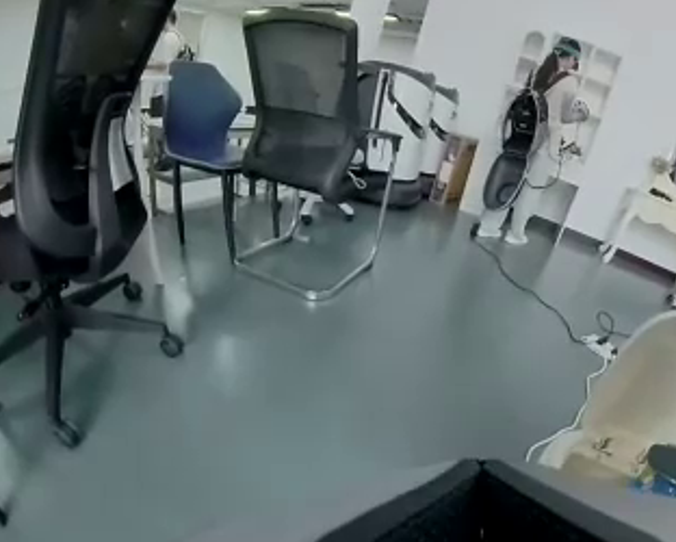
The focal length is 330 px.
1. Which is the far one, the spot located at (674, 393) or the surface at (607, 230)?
The surface at (607, 230)
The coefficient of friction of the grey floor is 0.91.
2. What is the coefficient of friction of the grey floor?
0.91
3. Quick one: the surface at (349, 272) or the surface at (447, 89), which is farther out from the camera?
The surface at (447, 89)
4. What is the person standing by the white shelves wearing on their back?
A black backpack.
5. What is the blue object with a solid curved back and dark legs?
It is a chair.
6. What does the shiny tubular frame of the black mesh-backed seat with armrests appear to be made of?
It appears to be made of metal.
